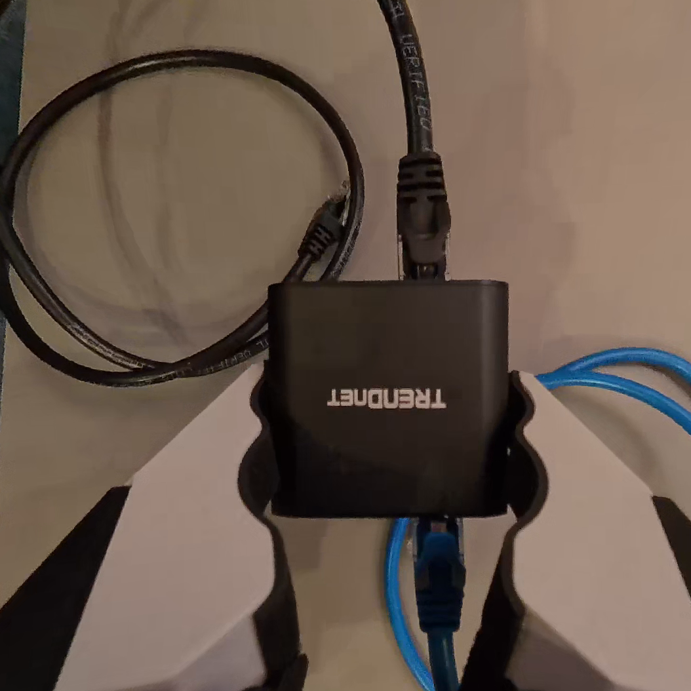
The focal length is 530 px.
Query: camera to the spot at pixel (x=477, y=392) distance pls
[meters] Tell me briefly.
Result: The depth of the spot at pixel (x=477, y=392) is 0.108 meters.
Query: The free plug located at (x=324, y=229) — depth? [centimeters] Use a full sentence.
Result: From where the picture was taken, the free plug located at (x=324, y=229) is about 23.4 centimeters away.
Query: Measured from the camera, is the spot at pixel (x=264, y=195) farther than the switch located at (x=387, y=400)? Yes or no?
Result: Yes.
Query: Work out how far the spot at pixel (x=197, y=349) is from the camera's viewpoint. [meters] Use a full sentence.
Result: The estimated depth of the spot at pixel (x=197, y=349) from the camera is 0.236 meters.
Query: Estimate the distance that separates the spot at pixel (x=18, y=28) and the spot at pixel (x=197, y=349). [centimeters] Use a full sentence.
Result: From the spot at pixel (x=18, y=28) to the spot at pixel (x=197, y=349) it is 22.3 centimeters.
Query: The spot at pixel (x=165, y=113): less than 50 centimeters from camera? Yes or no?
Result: Yes.
